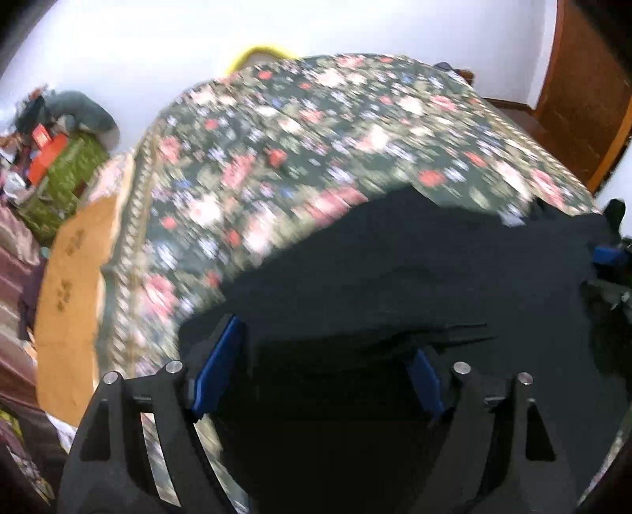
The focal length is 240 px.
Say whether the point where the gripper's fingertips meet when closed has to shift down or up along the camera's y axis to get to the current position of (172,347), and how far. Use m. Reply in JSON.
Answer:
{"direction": "down", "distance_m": 0.074}

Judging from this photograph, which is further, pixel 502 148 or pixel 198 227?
pixel 198 227

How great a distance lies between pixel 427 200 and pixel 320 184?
0.097 meters

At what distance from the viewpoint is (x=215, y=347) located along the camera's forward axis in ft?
0.265

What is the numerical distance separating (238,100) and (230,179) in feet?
0.590

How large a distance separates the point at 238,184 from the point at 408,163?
22.2 centimetres

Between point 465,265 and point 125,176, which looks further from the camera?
point 125,176

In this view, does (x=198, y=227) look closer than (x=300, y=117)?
Yes

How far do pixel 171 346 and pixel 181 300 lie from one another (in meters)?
0.058

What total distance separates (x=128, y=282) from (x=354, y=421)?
0.972 feet

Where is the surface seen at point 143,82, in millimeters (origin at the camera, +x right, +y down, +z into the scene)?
(-856, -852, 726)

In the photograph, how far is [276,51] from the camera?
83.7cm

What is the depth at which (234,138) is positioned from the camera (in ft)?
1.105

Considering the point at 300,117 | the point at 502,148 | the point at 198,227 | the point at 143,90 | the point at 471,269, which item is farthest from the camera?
the point at 143,90

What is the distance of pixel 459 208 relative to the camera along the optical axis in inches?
5.96

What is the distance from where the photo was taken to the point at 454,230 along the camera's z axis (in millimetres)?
141

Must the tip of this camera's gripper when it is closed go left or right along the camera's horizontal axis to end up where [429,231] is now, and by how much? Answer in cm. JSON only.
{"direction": "right", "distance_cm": 7.2}

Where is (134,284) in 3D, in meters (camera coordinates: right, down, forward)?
(-0.230, 0.037, 0.241)

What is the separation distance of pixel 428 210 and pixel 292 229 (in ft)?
0.323

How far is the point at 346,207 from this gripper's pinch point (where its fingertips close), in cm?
8.1

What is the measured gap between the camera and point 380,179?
0.614 feet

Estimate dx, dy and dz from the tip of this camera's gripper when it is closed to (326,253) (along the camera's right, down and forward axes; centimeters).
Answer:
(0.6, -3.6, 2.1)

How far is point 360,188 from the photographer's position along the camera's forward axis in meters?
0.181

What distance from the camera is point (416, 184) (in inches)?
6.99

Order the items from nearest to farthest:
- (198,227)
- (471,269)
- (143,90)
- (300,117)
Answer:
(471,269), (198,227), (300,117), (143,90)

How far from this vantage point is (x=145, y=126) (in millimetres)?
935

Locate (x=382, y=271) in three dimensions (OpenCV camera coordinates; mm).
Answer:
(37, 9, 134)
